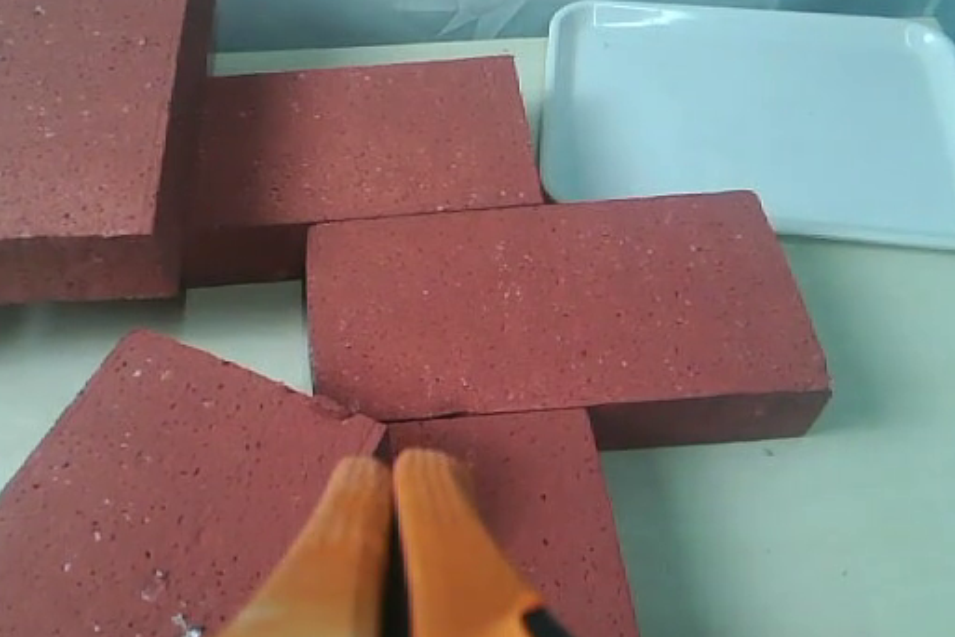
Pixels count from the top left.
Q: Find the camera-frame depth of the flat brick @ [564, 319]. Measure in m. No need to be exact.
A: 0.43 m.
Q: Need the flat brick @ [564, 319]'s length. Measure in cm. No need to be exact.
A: 23 cm.
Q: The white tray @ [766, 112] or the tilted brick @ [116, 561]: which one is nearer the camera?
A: The tilted brick.
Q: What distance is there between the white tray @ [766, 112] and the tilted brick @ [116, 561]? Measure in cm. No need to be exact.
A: 46 cm.
